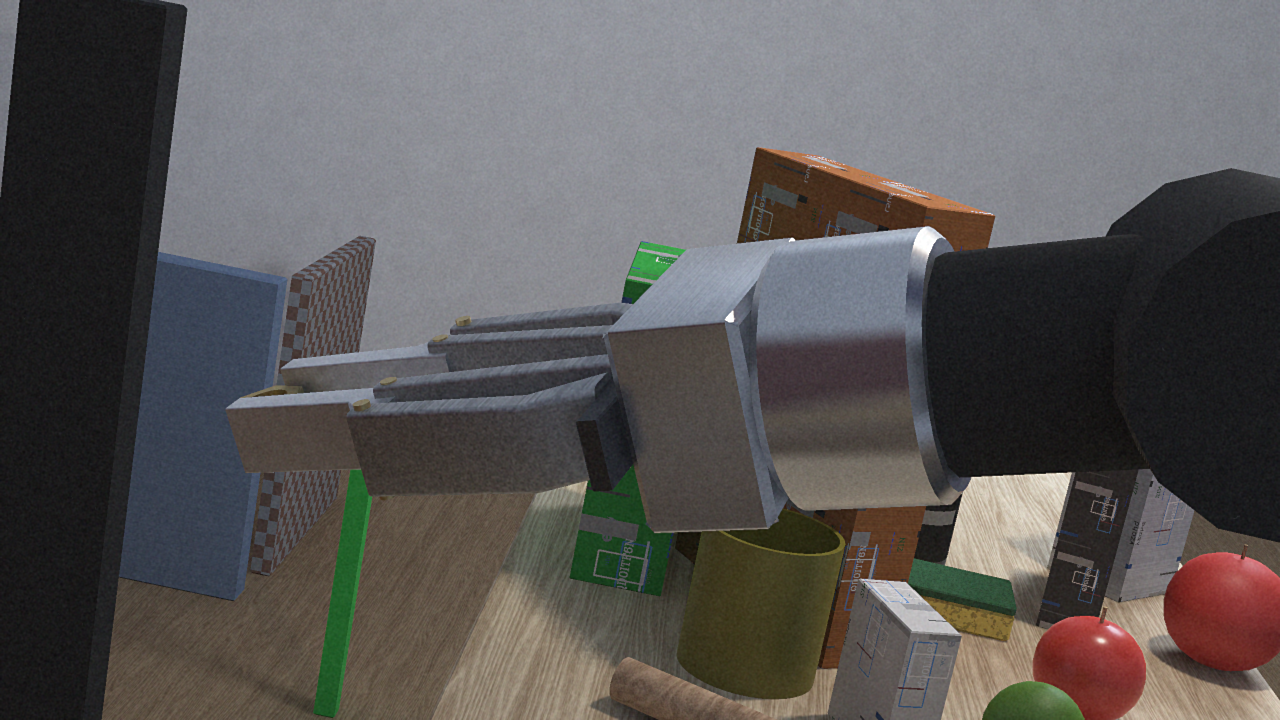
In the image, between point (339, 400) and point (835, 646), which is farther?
point (835, 646)

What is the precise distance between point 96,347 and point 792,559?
1.419 meters

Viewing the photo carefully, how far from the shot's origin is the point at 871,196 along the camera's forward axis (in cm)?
97.8

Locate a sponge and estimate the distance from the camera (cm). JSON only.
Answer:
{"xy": [966, 598], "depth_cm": 109.7}

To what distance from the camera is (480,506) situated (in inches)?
156.45

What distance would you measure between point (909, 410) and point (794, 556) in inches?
22.03

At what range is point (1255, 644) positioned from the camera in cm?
108.9

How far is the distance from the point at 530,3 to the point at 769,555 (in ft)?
10.708

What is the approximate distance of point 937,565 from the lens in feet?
3.776

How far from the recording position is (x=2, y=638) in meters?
2.197

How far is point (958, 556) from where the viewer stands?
1261 millimetres

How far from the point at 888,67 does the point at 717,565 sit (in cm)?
365.8

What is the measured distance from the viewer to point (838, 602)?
3.238 ft

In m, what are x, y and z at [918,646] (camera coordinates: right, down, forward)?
(0.145, 0.149, 0.855)

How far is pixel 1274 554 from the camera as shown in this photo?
4876 millimetres

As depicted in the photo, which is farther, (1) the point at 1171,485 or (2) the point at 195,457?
(2) the point at 195,457

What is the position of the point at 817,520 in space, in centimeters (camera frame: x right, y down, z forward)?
(10.7, 9.7, 98.8)

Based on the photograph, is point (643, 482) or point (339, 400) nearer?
point (643, 482)
